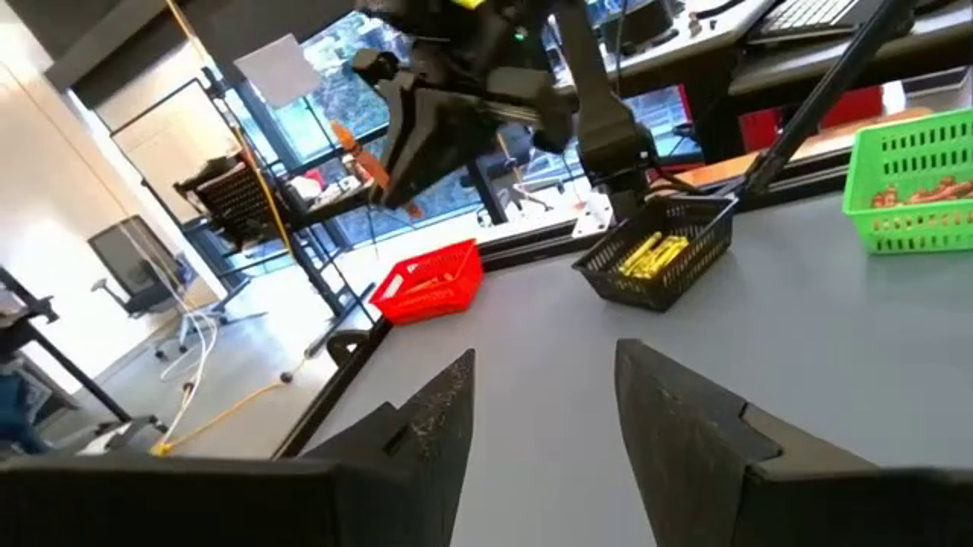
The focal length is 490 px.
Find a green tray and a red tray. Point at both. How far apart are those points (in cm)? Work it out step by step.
Green tray: at (906, 152), depth: about 47.8 cm
Red tray: at (427, 289), depth: about 68.2 cm
Offset across the image: about 51.5 cm
Depth offset = 68.2 - 47.8 = 20.4 cm
Straight-line distance = sqrt(offset across the image^2 + depth offset^2) = sqrt(51.5^2 + 20.4^2) = 55.4 cm
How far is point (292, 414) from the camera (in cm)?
245.4
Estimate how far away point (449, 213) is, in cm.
370.7
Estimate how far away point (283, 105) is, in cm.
338.2
